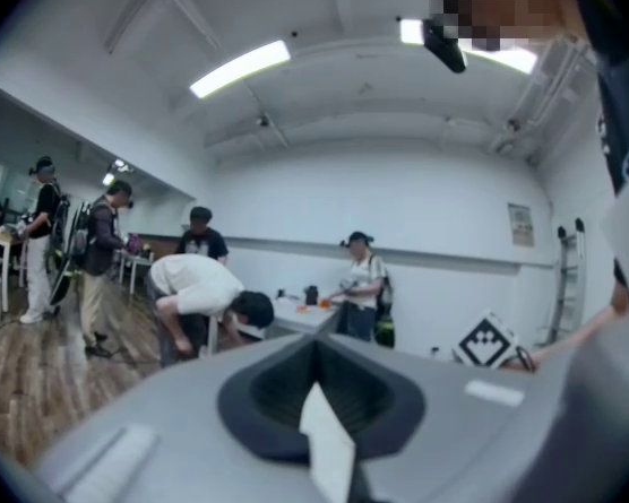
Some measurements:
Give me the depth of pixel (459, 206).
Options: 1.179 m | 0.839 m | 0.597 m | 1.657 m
1.657 m

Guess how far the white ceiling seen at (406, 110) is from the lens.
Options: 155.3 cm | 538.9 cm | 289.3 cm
155.3 cm

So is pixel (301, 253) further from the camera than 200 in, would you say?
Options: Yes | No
No

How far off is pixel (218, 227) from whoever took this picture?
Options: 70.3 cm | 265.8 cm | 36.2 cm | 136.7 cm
265.8 cm

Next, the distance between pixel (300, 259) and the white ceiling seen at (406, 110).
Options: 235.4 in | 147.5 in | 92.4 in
92.4 in

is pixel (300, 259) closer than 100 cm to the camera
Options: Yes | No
No

